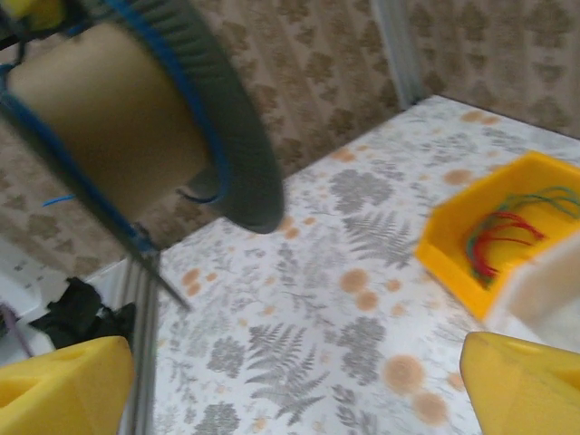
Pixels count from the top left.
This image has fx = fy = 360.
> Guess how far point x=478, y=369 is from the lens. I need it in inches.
approximately 3.4in
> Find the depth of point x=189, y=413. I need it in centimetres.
approximately 44.3cm
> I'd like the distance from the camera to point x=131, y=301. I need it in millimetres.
approximately 695mm
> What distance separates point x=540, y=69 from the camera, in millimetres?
approximately 503mm
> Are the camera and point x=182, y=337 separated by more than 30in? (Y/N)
N
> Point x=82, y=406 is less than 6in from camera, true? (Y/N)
Y
